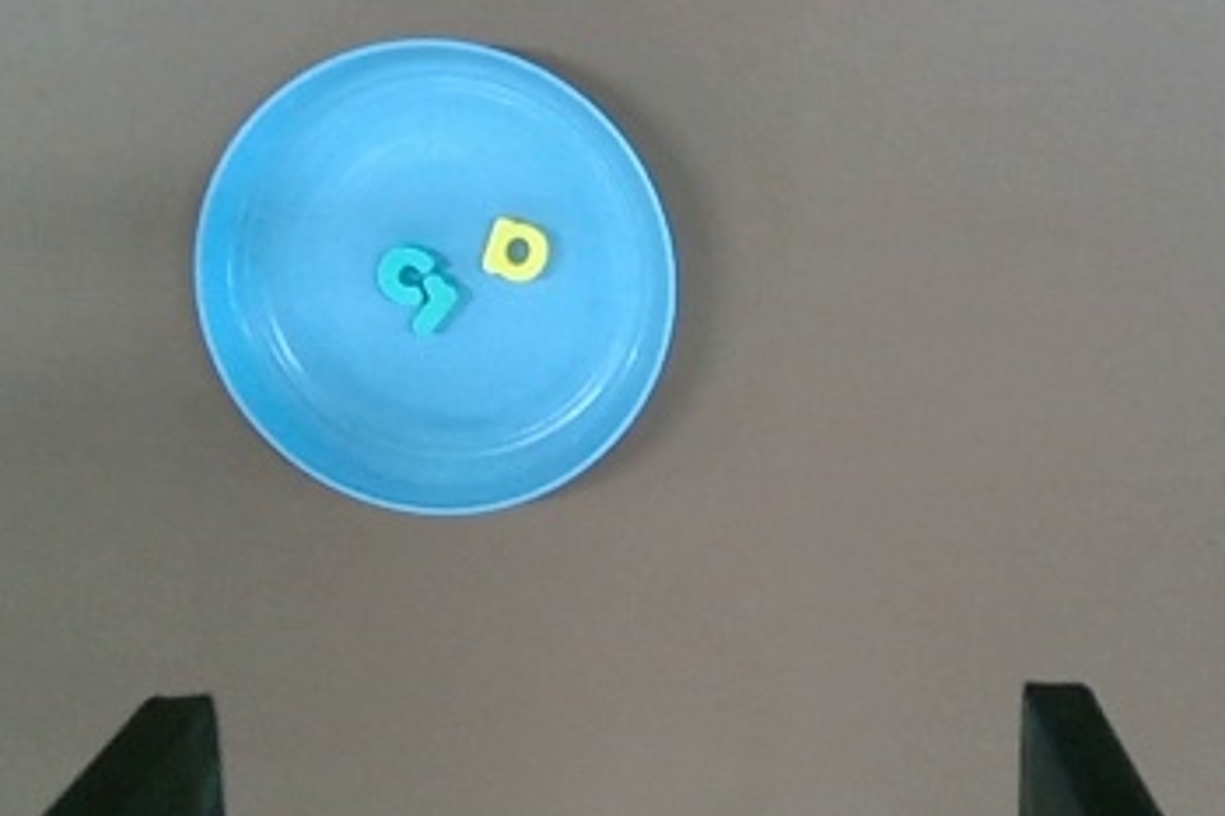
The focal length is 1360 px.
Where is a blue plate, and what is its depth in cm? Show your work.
Pixel: (435, 383)
Opposite edges: (197, 276), (673, 276)
Span in pixels = 673 - 197 = 476 px
Real span: about 19.6 cm
Depth = focal length * real span / span in pixels = 1360 * 19.6 / 476 = 56.0 cm
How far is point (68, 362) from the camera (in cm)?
59.1
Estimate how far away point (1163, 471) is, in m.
0.58
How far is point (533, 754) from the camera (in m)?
0.61
